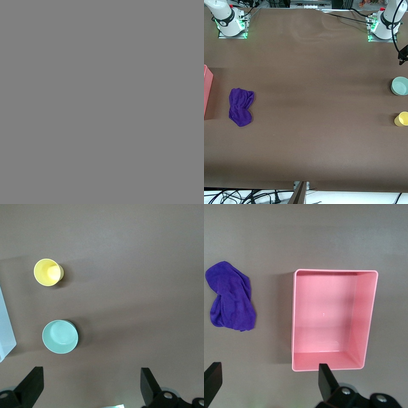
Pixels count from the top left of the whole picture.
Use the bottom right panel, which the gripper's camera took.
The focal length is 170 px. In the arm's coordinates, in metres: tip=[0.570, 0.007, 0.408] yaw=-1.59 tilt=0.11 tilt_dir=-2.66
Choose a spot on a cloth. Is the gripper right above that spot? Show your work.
Cloth: at (231, 303)
Spot straight below the gripper: (271, 298)
Error right in the image ~ -0.131 m
Error up in the image ~ -0.008 m
Image right, in the arm's axes = (cos(yaw), sin(yaw)) = (cos(-1.59), sin(-1.59)) = (-0.019, -1.000)
Image up, in the arm's axes = (-sin(yaw), cos(yaw)) = (1.000, -0.019)
Move = error right * image right + error up * image up = -0.131 * (-0.019, -1.000) + (-0.008) * (1.000, -0.019) = (-0.006, 0.131) m
Target = tip + move = (0.570, 0.007) + (-0.006, 0.131) = (0.564, 0.138) m
Length of the move = sqrt((-0.006)**2 + 0.131**2) = 0.131 m
Lined up (within 0.02 m)? 0.131 >= 0.02, so no
